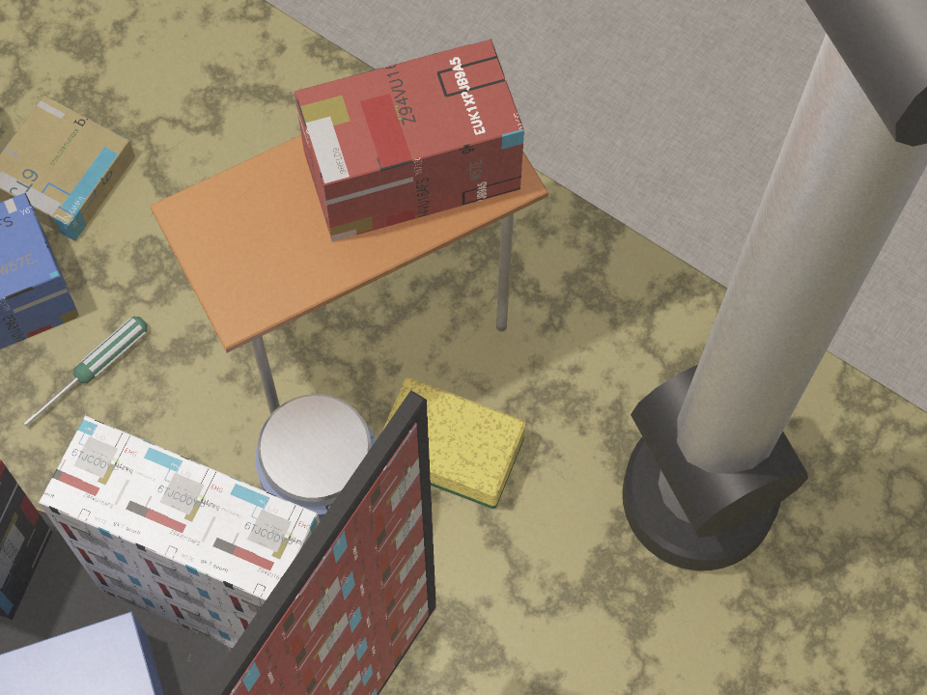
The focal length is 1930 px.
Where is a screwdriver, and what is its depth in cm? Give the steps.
Pixel: (101, 356)
Opposite edges: (25, 424), (144, 320)
Size in the image = sqrt((144 - 25)^2 + (424 - 320)^2) = 158 px
Real size: about 10.9 cm
Depth = focal length * real size / size in the image = 1930 * 10.9 / 158 = 133.1 cm
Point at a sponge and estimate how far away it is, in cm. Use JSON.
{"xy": [466, 443], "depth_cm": 131.4}
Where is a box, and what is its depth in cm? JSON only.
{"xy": [172, 531], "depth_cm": 111.1}
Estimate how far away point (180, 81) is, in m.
1.453
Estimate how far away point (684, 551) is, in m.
1.286
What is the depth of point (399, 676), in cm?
128.9
